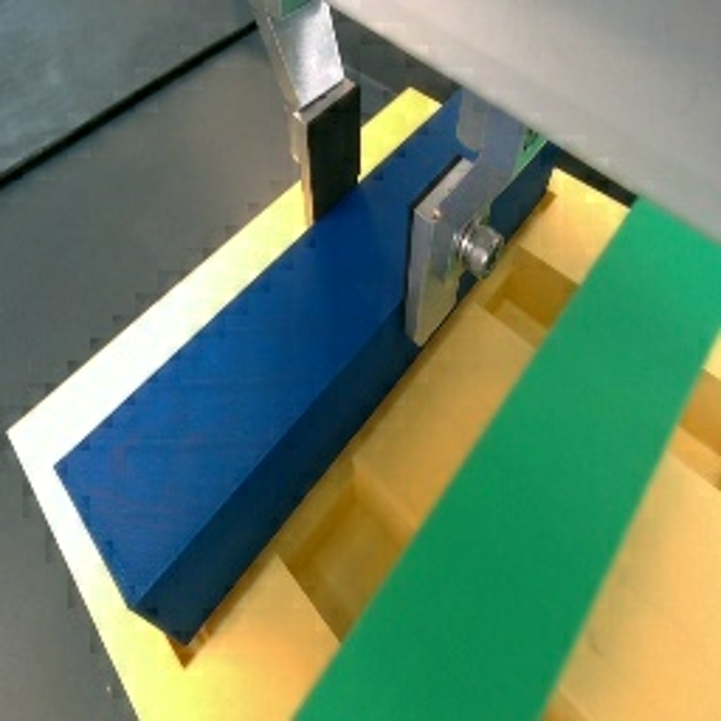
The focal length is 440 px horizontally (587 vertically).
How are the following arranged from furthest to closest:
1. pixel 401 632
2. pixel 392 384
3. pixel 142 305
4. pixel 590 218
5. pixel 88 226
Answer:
pixel 88 226 > pixel 142 305 > pixel 590 218 > pixel 392 384 > pixel 401 632

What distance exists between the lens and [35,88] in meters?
0.331

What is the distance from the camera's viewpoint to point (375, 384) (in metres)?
0.146

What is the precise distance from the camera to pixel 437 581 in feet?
0.326

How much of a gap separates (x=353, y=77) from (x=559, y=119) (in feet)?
1.087

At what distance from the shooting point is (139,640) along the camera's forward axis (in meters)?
0.122

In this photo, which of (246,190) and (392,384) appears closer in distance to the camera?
(392,384)

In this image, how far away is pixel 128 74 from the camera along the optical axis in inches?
14.20

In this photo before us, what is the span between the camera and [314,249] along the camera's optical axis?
5.95 inches

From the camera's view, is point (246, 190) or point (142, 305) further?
point (246, 190)

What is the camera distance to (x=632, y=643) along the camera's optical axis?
0.114 m

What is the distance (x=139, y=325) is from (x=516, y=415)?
143mm

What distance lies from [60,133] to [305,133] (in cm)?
30.5

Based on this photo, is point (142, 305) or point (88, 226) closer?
point (142, 305)

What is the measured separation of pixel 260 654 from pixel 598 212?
18.6cm

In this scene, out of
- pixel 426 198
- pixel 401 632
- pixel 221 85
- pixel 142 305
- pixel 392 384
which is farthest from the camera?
pixel 221 85

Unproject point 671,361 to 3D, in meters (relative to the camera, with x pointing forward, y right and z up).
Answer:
(0.121, 0.089, 0.000)

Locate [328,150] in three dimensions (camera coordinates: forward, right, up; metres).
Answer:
(0.142, -0.008, 0.051)

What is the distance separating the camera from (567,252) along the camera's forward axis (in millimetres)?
181

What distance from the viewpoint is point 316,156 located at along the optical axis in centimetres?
14.1

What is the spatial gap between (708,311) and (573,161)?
16.6cm

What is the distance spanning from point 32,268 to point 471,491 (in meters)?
0.296

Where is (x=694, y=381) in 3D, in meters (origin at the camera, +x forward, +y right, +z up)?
(0.118, 0.092, -0.004)
